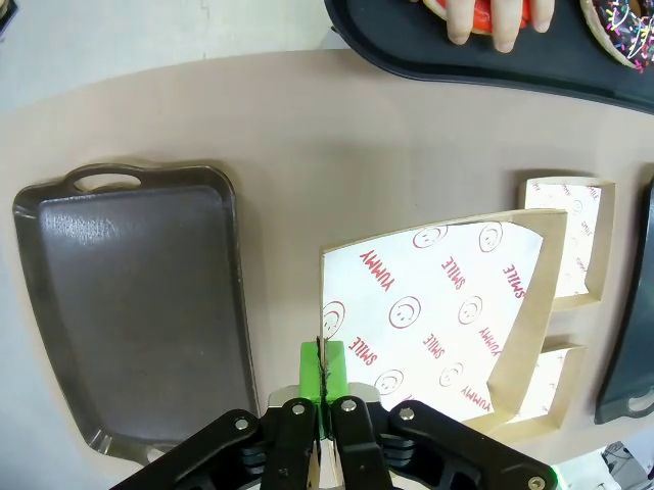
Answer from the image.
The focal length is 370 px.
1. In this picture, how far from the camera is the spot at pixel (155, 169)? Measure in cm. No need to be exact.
about 32 cm
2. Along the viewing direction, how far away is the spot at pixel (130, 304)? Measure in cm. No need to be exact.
about 38 cm
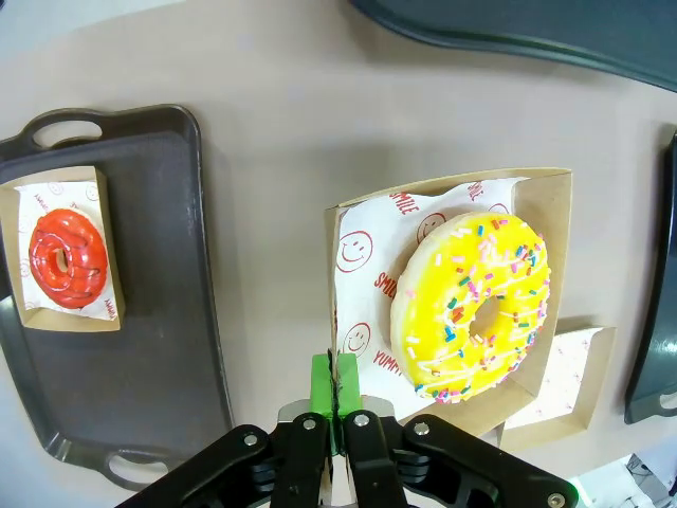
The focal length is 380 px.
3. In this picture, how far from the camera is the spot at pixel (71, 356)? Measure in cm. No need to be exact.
about 34 cm
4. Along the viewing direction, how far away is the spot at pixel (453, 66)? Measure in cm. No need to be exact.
about 29 cm
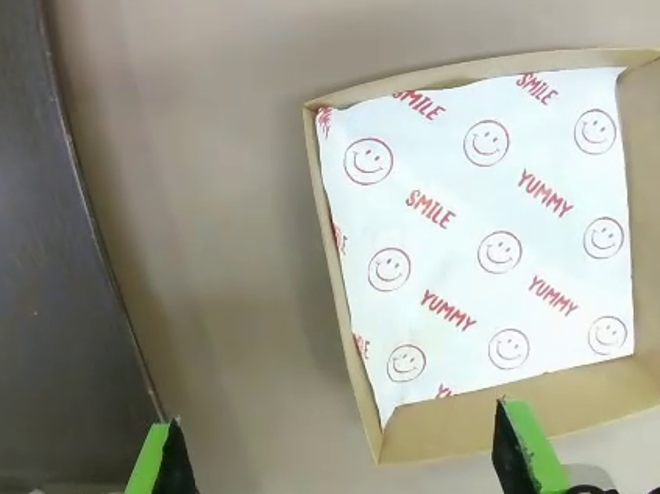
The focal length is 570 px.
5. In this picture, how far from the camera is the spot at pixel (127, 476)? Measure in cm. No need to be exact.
about 26 cm
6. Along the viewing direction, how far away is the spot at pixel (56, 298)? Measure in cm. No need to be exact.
about 23 cm
